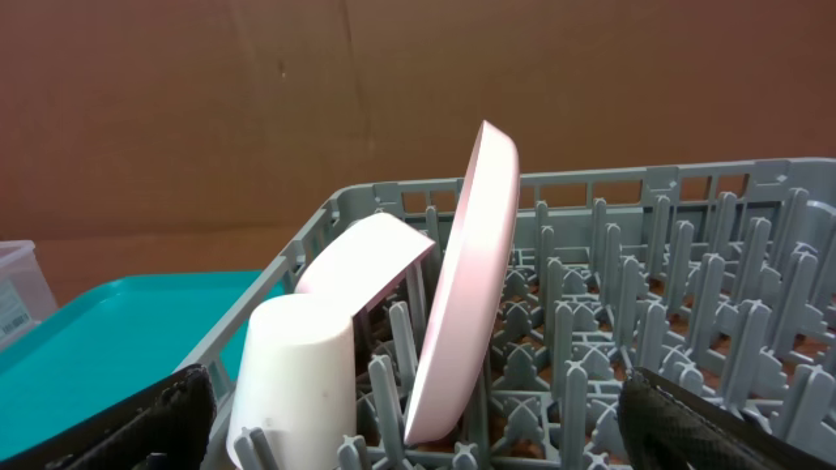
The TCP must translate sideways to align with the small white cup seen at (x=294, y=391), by 0.06m left.
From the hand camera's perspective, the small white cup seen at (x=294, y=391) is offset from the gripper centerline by 0.09m down.
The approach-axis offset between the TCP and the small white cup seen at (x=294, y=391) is 0.09m.
